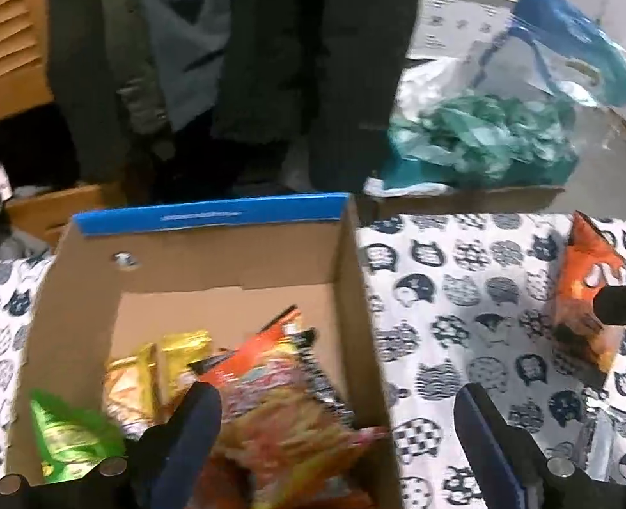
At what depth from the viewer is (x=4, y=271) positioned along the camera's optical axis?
1.220 ft

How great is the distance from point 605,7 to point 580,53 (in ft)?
4.941

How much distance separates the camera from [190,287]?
0.359 metres

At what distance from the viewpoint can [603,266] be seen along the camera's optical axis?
0.307 metres

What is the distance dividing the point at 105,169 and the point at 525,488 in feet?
2.095

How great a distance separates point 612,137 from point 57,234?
6.618 feet

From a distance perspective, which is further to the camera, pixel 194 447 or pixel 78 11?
pixel 78 11

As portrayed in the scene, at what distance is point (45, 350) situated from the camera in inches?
8.80

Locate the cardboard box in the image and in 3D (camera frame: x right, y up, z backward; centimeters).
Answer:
[210,261], at (-8.8, -0.5, -33.1)

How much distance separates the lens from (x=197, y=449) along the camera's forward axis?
90mm

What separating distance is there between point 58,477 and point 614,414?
0.449m

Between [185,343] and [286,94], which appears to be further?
[286,94]

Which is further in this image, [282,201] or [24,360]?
[282,201]

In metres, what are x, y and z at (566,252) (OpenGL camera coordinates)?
(0.263, 0.006, -0.347)

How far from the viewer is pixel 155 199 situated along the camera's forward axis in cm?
82.7

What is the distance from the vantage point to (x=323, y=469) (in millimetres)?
157

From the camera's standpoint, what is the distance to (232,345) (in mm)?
329

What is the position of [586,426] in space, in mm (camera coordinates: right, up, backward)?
(254, -157, -274)
